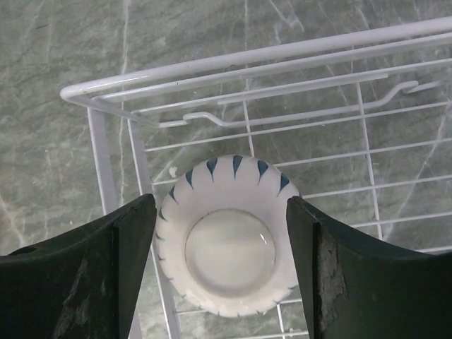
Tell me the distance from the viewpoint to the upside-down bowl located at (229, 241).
Estimated at 16.0 centimetres.

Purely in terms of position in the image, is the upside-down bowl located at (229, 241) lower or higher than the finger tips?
In the image, the upside-down bowl located at (229, 241) appears lower than the finger tips.

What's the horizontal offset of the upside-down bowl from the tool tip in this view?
0.2 centimetres right, approximately.

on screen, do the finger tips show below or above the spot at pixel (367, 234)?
In the photo, the finger tips are above the spot at pixel (367, 234).

